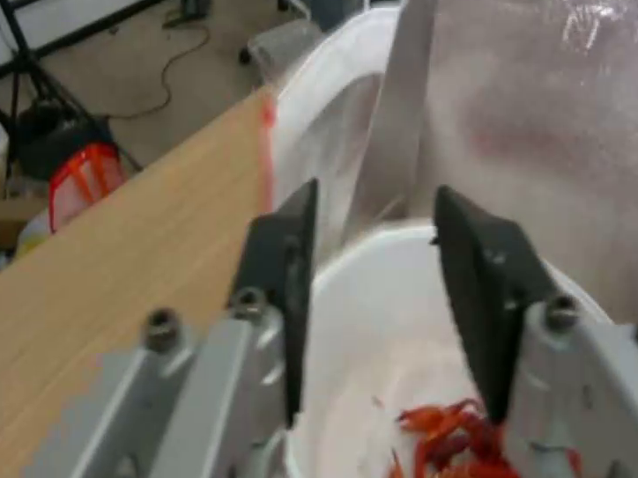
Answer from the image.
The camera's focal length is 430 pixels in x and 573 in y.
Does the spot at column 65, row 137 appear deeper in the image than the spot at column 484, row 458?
Yes.
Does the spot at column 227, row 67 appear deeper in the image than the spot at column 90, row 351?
Yes.
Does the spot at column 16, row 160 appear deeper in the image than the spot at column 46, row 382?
Yes.
